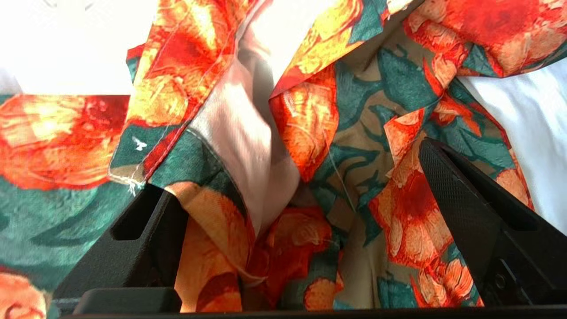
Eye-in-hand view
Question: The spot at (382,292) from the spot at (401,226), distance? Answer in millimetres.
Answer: 49 millimetres

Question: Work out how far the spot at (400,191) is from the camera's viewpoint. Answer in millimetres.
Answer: 216 millimetres

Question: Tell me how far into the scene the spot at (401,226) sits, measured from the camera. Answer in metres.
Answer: 0.213 metres

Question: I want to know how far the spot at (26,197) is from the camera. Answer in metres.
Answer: 0.143 metres

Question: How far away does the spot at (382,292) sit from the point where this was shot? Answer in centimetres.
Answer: 19.7 centimetres

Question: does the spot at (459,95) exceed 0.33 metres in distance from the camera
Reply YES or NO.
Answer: NO

